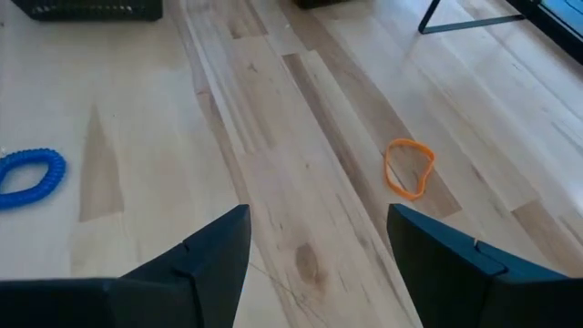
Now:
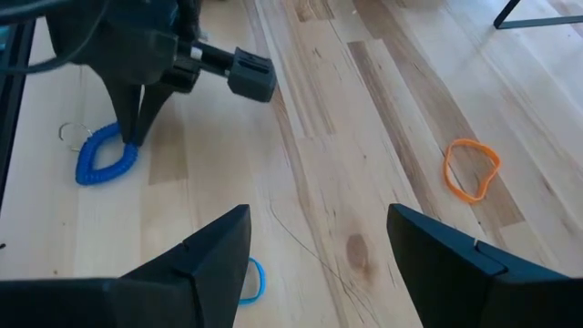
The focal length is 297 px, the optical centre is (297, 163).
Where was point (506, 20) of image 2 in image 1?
[428, 25]
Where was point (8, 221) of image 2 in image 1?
out of view
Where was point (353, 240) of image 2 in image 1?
[302, 251]
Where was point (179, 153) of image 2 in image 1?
[113, 184]
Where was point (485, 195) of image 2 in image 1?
[425, 190]
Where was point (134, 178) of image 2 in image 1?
[61, 216]
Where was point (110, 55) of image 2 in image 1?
moved
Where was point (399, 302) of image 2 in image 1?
[352, 307]
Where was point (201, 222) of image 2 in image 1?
[141, 254]
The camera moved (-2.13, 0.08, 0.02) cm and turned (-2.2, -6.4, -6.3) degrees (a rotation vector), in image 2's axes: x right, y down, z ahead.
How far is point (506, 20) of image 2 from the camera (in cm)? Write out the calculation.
Match in image 1: (428, 25)
Lens distortion: small
Without the rotation = (428, 25) rotated by (2.2, 6.4, 6.3) degrees = (489, 20)
Shift in x = 489 - 506 = -17 px
Pixels from centre = 489 - 297 = 192 px
Depth = (focal length * move right - pixels from centre * move ahead) / shift = (297 * (-2.13) - 192 * 0.02) / (-17) = (-632.61 - 3.84) / (-17) = -636.45 / (-17) = 37.4 cm
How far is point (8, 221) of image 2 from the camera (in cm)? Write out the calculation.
Match in image 1: out of view, so can't triangulate
Depth ≈ 21.1 cm
